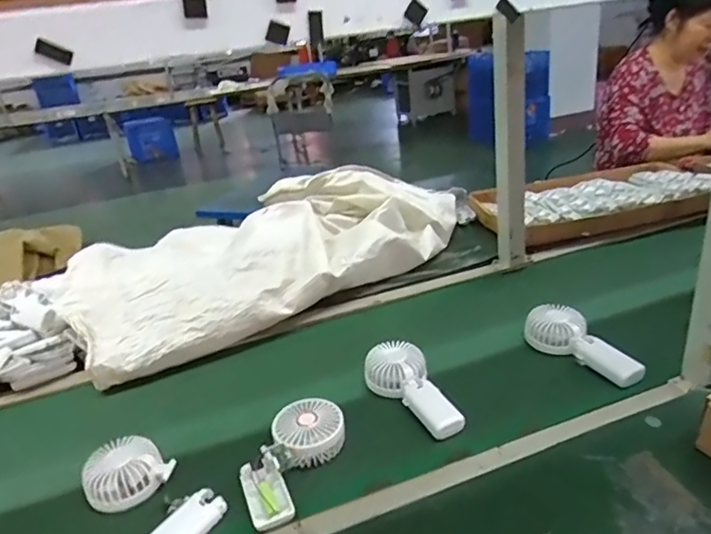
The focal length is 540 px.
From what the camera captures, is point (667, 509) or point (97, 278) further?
point (97, 278)

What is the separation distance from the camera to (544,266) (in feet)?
3.59

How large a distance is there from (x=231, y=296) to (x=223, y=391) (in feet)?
0.54

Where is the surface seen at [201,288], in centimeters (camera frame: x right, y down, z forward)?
(-27.3, 3.8, 96.1)

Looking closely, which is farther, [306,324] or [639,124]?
[639,124]

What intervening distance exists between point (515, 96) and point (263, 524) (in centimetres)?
75.3

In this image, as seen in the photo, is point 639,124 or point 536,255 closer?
point 536,255

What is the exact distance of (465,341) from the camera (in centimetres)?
94.7

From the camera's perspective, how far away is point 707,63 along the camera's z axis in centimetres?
158.2

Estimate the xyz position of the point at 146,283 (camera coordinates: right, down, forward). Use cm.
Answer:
(-37.1, 2.8, 96.8)

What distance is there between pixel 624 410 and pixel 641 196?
66.1 cm

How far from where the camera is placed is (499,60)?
89.7 centimetres

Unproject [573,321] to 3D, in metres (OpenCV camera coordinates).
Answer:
(0.326, 0.082, 0.812)

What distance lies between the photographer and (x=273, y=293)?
949mm

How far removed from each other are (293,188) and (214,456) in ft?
1.96

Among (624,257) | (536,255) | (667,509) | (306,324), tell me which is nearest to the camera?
(667,509)

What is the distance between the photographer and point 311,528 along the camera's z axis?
0.57 meters

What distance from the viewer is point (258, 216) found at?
3.521 ft

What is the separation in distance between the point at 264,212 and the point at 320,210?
127 millimetres

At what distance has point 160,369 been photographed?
34.06 inches

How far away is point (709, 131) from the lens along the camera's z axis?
1.66 meters

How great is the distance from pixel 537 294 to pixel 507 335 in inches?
8.72

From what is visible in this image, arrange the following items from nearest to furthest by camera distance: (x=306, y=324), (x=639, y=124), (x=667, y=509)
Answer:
(x=667, y=509), (x=306, y=324), (x=639, y=124)
